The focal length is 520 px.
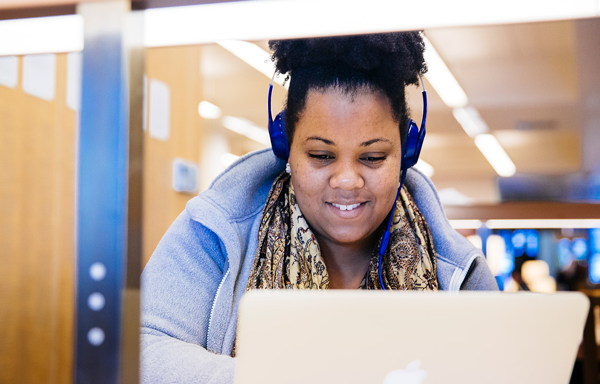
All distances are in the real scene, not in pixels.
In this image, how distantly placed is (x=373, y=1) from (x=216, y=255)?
773 mm

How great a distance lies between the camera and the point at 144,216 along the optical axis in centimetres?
52

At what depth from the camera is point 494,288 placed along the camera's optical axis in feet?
4.29

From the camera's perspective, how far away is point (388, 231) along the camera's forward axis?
1229 millimetres

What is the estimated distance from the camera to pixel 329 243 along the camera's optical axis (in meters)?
1.27

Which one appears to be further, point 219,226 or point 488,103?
point 488,103

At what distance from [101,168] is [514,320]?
17.6 inches

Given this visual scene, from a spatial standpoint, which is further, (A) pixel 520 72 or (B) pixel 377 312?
(A) pixel 520 72

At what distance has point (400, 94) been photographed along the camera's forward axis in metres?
1.16

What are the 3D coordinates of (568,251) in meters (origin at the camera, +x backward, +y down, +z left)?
(-7.68, 0.88, -3.98)

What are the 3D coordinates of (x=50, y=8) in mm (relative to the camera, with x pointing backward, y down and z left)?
(-521, -184, 252)

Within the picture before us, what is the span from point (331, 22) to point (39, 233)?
2.11 m

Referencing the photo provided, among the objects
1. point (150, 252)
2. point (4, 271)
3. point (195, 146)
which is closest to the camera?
point (4, 271)

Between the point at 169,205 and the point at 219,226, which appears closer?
the point at 219,226

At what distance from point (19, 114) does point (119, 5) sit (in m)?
1.89

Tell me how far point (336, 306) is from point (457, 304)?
5.0 inches

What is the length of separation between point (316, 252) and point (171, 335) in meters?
0.38

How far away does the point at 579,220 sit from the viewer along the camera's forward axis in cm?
187

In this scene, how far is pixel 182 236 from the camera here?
3.73ft

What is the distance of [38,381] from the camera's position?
7.16 ft

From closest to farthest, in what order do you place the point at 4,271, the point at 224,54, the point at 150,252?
the point at 4,271 → the point at 150,252 → the point at 224,54

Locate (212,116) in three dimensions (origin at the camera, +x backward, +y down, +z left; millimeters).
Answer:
(-4957, -724, 838)

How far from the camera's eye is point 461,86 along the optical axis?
4723 millimetres
